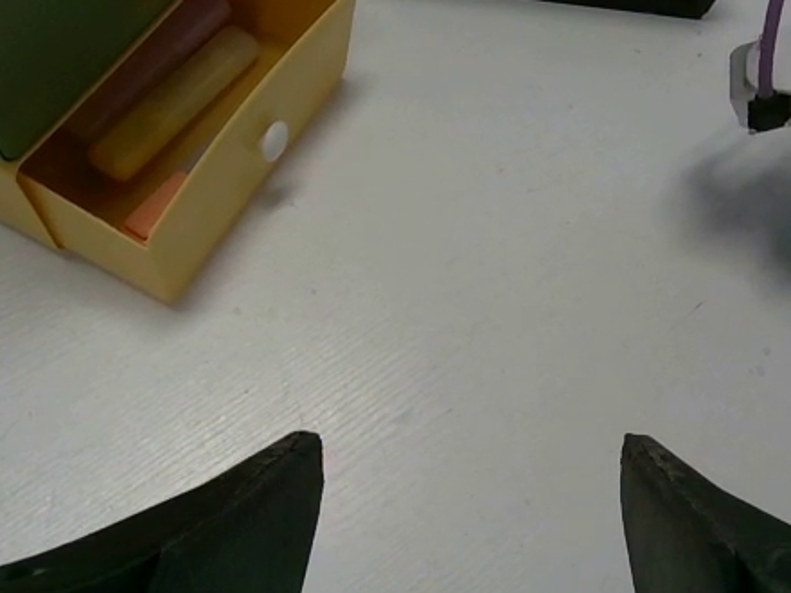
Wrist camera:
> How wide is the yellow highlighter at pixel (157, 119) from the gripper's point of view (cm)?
2.3
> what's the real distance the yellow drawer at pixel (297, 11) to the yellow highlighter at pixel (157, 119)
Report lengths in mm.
101
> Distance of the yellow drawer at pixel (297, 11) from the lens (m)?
0.395
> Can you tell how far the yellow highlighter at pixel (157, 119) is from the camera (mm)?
364
